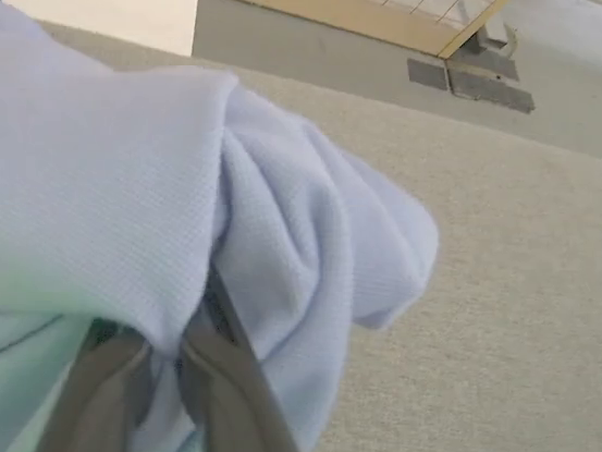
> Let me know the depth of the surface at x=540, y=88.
1.13 m
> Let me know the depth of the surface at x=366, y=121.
0.38 m
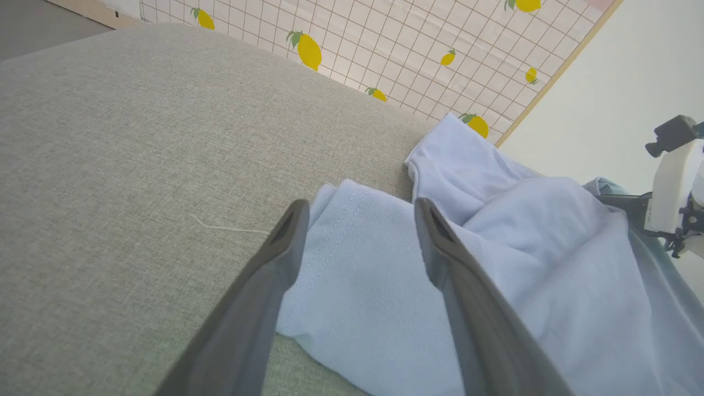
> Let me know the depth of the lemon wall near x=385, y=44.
0.77 m
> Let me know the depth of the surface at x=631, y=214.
0.24 m
